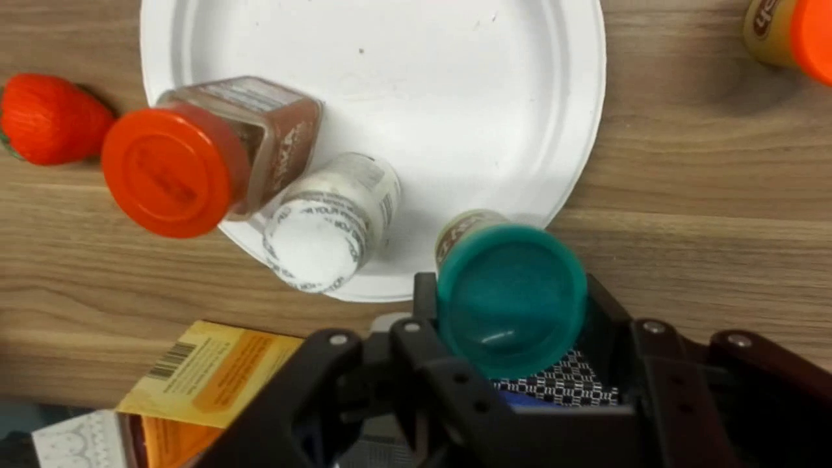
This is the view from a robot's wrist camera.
If this image were rotated a full 360 degrees, on which side of the white bottle at [325, 231] would the teal-lidded jar at [512, 277] be, right or left?
right
A sideways reach starts at the teal-lidded jar at [512, 277] and ends at the white bottle at [325, 231]. Which image direction is that, left or right?
left
